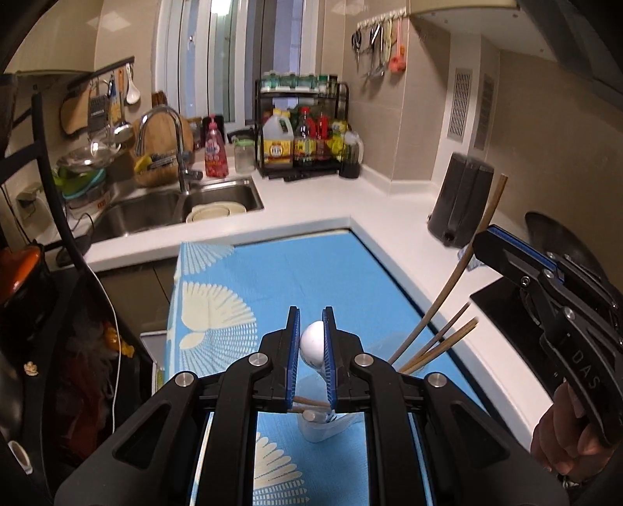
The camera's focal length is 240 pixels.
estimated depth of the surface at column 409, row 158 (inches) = 31.1
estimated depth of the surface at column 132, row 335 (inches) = 26.2
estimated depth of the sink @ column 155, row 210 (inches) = 33.9
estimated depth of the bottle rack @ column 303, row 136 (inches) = 36.1
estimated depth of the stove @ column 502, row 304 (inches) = 16.2
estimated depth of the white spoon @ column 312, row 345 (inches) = 4.5
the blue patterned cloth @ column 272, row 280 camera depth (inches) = 20.9
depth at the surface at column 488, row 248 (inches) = 4.0
